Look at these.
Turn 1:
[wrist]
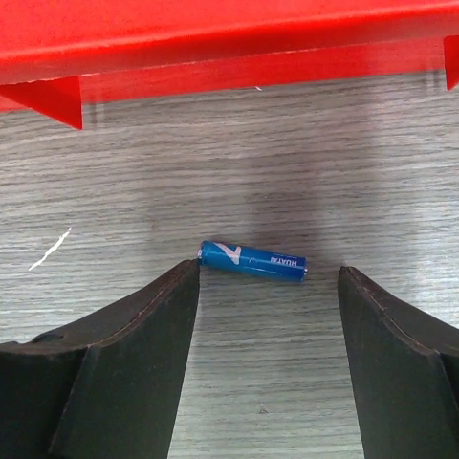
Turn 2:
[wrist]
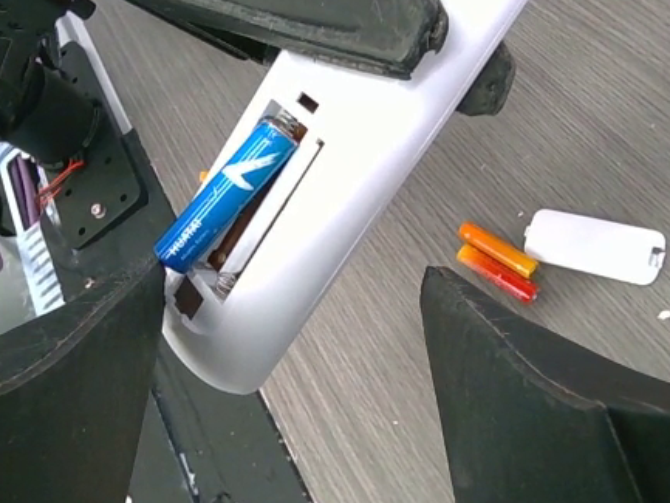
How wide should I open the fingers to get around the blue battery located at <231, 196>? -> about 1.0 cm
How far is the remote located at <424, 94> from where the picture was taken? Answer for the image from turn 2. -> about 12.1 cm
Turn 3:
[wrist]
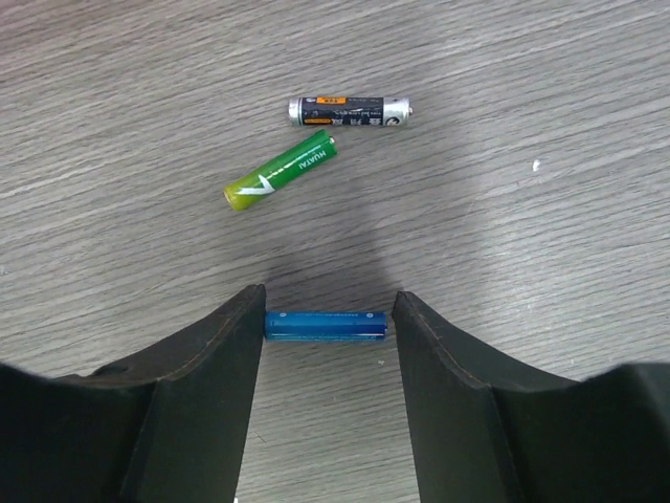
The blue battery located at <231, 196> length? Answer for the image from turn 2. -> about 4.5 cm
